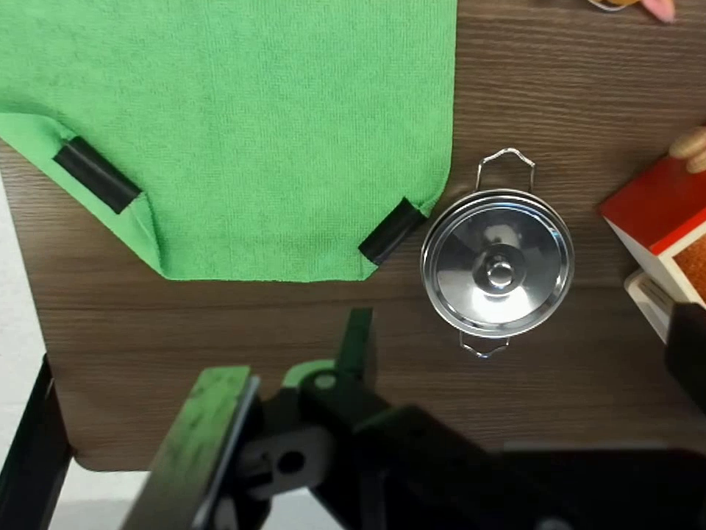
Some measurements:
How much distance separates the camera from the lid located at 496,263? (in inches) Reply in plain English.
Seen from the camera, the lid located at 496,263 lies at a depth of 14.4 in.

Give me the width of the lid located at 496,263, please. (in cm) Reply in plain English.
For the lid located at 496,263, the width is 10.0 cm.

